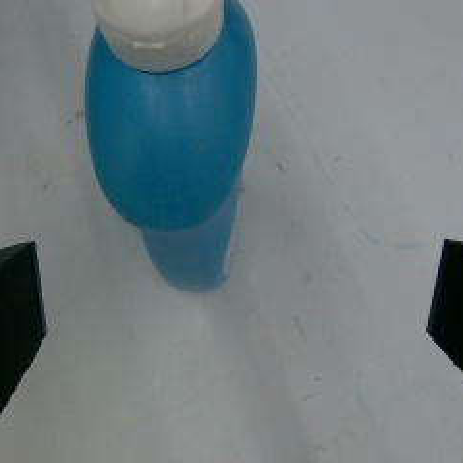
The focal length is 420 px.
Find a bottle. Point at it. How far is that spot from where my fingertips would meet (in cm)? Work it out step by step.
Where the fingertips would meet: pixel (223, 255), depth ≈ 11.2 cm
Bottle: pixel (172, 136), depth ≈ 11.5 cm
Ahead = object depth - fingertip depth = 11.5 - 11.2 = 0.3 cm
Right of the fingertips ≈ -1.4 cm
Down from the fingertips ≈ -3.3 cm
Distance = √(ahead² + right² + down²) = √(0.3² + (-1.4)² + (-3.3)²) = 3.6 cm
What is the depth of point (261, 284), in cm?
26.5
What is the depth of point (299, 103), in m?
0.299
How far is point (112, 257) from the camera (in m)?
0.277
